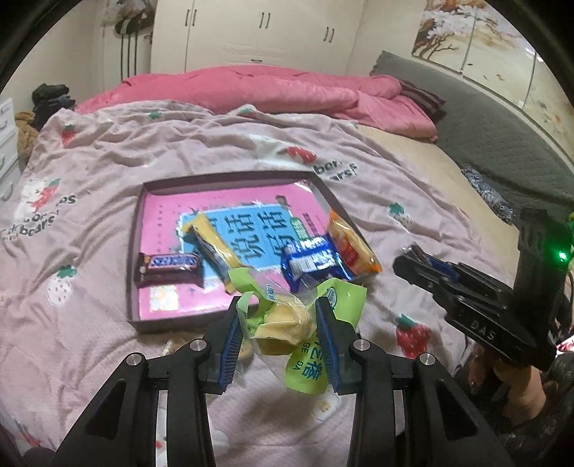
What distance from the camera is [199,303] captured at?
0.738ft

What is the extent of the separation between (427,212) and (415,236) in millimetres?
109

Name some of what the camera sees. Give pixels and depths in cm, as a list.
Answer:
- blue packet (312, 259): 25.6 cm
- yellow cake (283, 323): 10.1 cm
- orange packet (350, 244): 27.7 cm
- yellow bar (215, 248): 24.5 cm
- pink duvet (269, 90): 65.1 cm
- tray (132, 259): 21.5 cm

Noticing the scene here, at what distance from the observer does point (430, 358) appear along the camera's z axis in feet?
0.203

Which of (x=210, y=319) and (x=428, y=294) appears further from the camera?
(x=428, y=294)

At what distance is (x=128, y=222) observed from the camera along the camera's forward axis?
265 millimetres

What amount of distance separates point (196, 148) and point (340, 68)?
292.0cm

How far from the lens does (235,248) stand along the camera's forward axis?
28.2 centimetres

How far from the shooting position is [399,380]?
0.061 metres

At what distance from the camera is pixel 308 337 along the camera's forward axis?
0.369 feet

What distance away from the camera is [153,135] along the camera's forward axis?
396mm

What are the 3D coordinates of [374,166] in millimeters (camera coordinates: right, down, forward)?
(235, -203, 506)

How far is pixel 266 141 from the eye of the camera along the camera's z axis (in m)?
0.437

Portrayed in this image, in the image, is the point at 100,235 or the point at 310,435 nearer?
the point at 310,435

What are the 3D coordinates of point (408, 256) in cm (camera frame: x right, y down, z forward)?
(10.7, 0.9, 16.6)

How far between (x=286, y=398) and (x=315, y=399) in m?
0.030

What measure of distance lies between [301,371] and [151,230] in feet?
0.870

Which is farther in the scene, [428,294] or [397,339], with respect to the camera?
[428,294]
